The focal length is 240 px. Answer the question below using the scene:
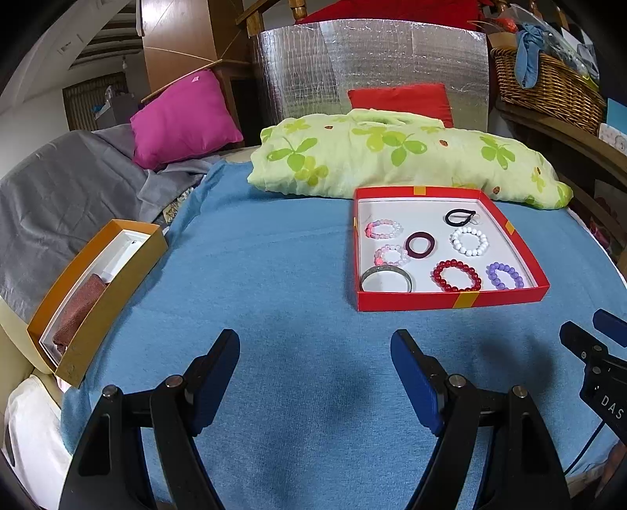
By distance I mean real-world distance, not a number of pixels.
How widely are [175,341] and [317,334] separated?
185 mm

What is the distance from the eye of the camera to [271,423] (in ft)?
0.611

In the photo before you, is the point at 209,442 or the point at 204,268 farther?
the point at 204,268

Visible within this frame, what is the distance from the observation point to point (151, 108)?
23.33 inches

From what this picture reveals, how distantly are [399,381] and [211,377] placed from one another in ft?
0.591

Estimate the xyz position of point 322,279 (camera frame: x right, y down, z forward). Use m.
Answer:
(0.012, 0.014, 0.309)

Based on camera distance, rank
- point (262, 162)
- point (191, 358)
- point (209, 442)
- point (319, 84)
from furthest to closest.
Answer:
point (319, 84) → point (262, 162) → point (191, 358) → point (209, 442)

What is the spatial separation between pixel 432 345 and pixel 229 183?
0.576 meters

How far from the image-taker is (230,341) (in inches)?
3.97

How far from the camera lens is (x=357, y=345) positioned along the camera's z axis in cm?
23.2

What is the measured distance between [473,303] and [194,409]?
0.277 meters

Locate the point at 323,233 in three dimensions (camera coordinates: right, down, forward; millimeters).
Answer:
(16, -58, 387)

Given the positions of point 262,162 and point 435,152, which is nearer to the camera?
point 435,152

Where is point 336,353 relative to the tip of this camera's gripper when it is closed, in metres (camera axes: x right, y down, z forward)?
(0.023, 0.049, 0.099)

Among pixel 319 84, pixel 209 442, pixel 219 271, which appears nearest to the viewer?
pixel 209 442

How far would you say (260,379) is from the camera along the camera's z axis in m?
0.220

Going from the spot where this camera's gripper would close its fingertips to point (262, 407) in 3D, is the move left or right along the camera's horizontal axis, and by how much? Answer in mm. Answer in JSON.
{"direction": "left", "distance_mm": 48}

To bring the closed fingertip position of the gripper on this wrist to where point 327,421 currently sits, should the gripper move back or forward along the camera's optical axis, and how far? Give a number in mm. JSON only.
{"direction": "forward", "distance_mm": 51}

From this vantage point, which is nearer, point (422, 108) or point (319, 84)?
point (422, 108)

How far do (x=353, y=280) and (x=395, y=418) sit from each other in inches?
6.89

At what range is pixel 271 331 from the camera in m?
0.261

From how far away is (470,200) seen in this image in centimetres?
39.6

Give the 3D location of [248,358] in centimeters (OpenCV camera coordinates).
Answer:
(-7.0, 9.5, 23.9)

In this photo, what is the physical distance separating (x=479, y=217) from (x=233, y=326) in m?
0.436

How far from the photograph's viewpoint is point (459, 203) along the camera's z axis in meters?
0.393

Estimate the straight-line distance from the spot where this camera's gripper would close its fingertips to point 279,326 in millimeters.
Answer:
143

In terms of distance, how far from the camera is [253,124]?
907 mm
